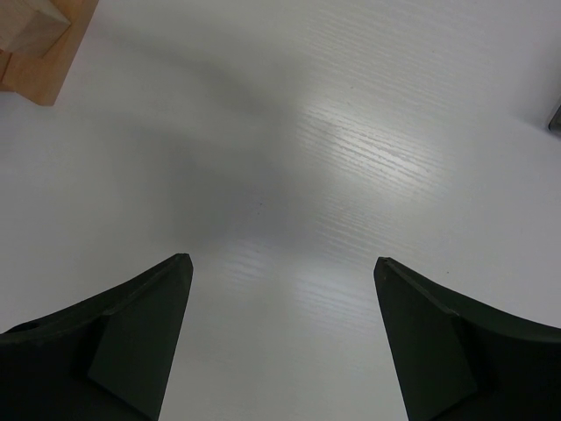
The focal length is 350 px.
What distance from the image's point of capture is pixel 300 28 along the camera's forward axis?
8.33 inches

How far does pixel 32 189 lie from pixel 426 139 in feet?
0.896

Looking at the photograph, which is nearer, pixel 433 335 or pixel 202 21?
pixel 433 335

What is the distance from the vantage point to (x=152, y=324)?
4.20 inches

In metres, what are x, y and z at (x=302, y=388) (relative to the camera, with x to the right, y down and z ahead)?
(0.013, 0.146, 0.287)

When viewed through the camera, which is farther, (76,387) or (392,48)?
(392,48)

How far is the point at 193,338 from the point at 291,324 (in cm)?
7.9

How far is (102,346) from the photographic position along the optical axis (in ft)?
0.256

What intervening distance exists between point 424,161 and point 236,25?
0.151 meters

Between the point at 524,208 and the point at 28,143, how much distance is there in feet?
1.141

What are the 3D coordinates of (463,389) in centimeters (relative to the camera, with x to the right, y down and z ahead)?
(3.9, 3.9, 7.6)

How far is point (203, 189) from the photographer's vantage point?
0.239 metres

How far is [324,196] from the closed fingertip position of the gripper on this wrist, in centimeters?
10.3

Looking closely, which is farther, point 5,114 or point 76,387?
point 5,114

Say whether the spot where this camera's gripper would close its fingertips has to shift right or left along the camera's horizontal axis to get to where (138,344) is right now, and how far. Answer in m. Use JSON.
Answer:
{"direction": "left", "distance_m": 0.039}

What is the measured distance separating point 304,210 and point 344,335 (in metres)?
0.108

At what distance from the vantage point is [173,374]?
28.2 centimetres

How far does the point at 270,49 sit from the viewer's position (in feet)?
0.705

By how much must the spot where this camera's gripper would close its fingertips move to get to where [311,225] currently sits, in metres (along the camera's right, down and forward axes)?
(0.020, -0.014, 0.098)

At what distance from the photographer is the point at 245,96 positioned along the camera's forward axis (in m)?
0.223

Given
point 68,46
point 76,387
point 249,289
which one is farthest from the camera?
point 249,289

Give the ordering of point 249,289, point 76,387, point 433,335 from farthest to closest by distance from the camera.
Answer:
point 249,289
point 433,335
point 76,387

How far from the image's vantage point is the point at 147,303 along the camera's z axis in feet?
0.339

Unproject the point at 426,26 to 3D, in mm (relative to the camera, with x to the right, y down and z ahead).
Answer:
(87, -117, 212)

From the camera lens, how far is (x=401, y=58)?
21.7 cm

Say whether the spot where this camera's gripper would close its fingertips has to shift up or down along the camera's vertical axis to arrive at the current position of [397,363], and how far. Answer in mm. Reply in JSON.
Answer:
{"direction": "down", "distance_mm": 31}

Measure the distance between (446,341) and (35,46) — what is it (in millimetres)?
246
